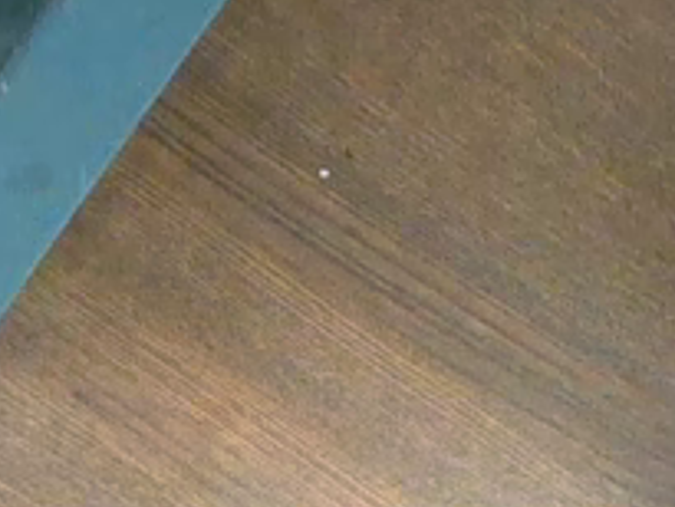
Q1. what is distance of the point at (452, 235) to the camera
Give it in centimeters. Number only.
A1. 41

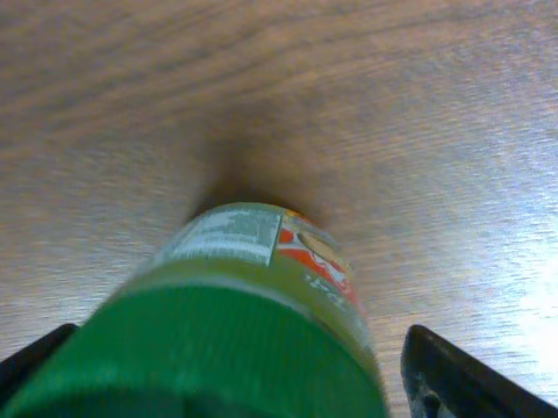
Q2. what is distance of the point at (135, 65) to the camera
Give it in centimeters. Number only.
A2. 12

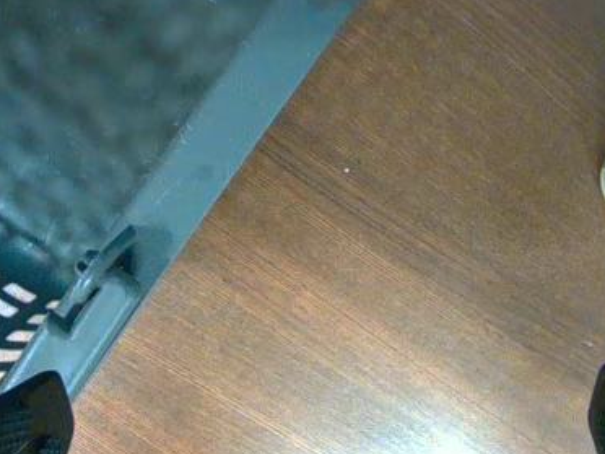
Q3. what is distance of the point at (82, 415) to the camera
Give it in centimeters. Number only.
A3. 43

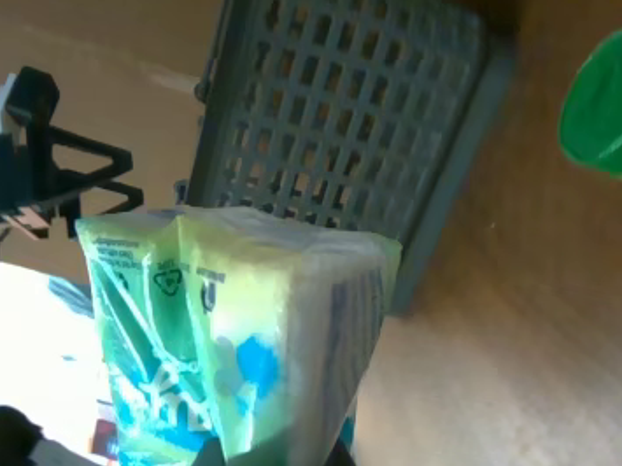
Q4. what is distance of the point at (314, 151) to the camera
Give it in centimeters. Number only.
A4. 56

